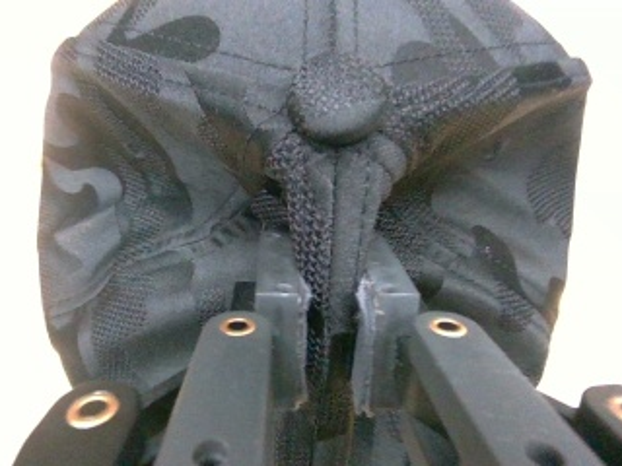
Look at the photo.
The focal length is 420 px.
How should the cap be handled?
Grip the fabric gently so it doesn't get crushed or torn.
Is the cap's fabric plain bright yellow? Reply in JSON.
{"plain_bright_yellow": false, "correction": "The fabric is dark grey and black with a camouflage pattern."}
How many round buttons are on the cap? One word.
One
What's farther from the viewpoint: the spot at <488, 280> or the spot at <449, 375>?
I think the spot at <488, 280>.
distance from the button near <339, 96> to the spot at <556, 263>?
That's roughly 8.1 cm.
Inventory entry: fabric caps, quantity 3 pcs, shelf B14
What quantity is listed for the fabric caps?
The listed quantity is 3 pcs.
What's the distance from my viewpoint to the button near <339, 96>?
8.6 cm.
